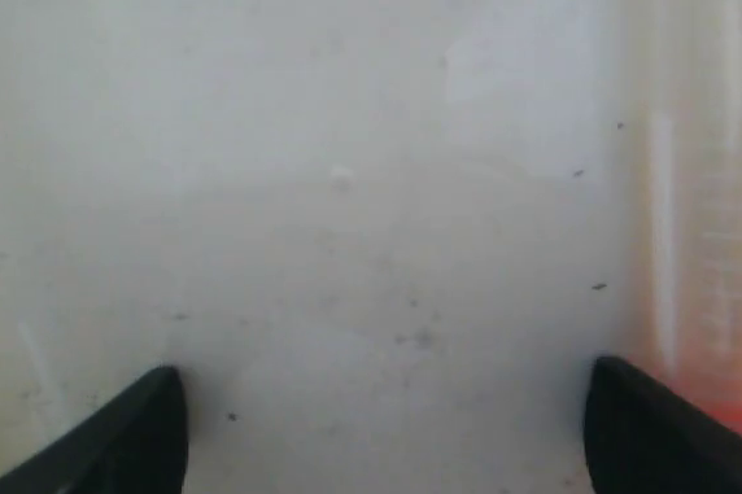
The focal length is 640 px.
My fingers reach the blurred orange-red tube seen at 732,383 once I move 62 mm right, 7 mm up and 3 mm back.
